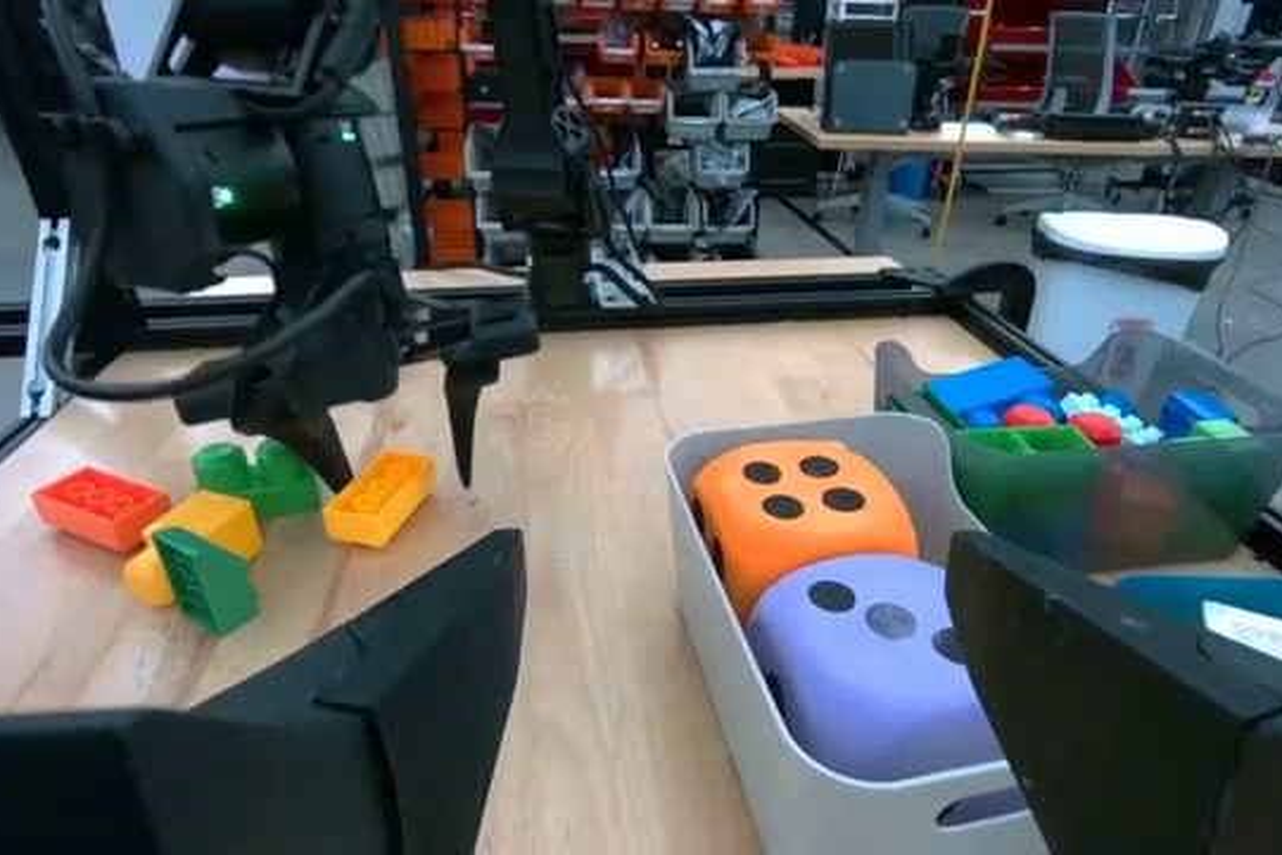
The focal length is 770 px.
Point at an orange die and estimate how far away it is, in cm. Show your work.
Pixel: (798, 507)
Opposite edges: (708, 546), (886, 480)
Span in pixels = sqrt((886 - 708)^2 + (546 - 480)^2) = 190 px
Actual span ≈ 8.1 cm
Distance from the camera = focal length * actual span / span in pixels = 770 * 8.1 / 190 = 32.8 cm
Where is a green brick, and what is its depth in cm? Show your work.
Pixel: (207, 571)
Opposite edges: (192, 533), (231, 630)
Span in pixels = sqrt((231 - 192)^2 + (630 - 533)^2) = 105 px
Actual span ≈ 5.0 cm
Distance from the camera = focal length * actual span / span in pixels = 770 * 5.0 / 105 = 36.7 cm
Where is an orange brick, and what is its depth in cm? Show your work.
Pixel: (98, 507)
Opposite edges: (87, 541), (110, 473)
Span in pixels = sqrt((110 - 87)^2 + (541 - 473)^2) = 72 px
Actual span ≈ 3.8 cm
Distance from the camera = focal length * actual span / span in pixels = 770 * 3.8 / 72 = 40.6 cm
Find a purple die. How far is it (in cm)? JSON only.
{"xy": [851, 637], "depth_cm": 24.3}
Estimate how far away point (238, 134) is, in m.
0.302
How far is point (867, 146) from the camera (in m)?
2.182
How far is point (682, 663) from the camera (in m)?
0.343
